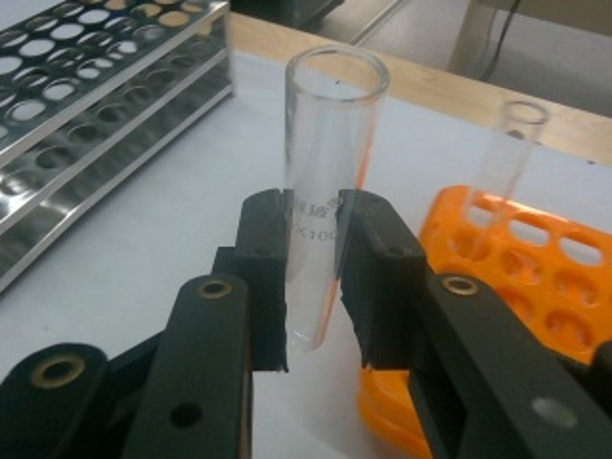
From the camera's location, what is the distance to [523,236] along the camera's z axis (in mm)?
205

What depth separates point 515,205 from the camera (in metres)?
0.209

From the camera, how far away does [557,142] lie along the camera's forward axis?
0.352 meters

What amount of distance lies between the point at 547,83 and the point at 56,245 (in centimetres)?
186.9

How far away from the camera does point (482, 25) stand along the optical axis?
1.385 metres

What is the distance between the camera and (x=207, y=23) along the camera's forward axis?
28.8 centimetres

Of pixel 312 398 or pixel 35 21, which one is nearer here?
pixel 312 398

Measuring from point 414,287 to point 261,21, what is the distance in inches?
18.27

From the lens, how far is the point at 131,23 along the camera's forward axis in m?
0.259

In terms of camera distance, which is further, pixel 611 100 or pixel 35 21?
pixel 611 100

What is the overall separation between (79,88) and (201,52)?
0.106 metres

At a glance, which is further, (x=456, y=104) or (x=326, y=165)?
(x=456, y=104)

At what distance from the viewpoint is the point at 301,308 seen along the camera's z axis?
0.326ft

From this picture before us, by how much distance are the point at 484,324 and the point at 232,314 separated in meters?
0.039

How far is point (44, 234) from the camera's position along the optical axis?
0.222 meters

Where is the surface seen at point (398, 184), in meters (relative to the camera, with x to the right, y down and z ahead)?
(0.062, -0.030, 0.283)

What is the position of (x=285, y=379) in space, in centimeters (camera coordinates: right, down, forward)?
(-1.0, 7.1, 19.7)
